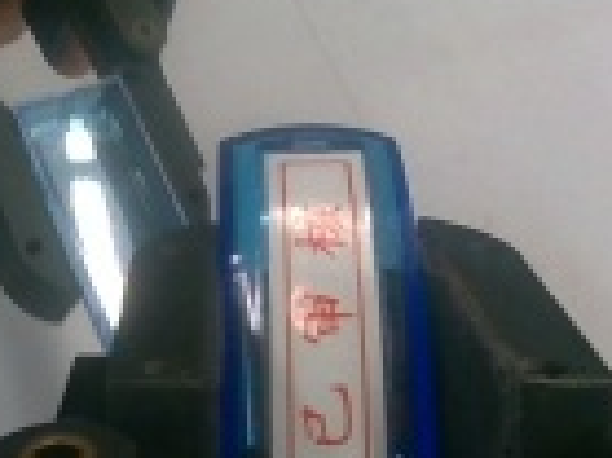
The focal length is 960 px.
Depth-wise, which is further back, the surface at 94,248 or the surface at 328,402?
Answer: the surface at 94,248
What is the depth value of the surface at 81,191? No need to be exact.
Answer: about 7 inches
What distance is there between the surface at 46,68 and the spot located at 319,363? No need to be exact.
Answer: about 13 inches
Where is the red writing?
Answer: On the white label
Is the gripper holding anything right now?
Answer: Yes, it seems to be holding a shiny blue object with a white label between its dark jaws.
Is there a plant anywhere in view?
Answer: No, no plant is visible.
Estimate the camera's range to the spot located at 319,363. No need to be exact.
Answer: about 3 inches
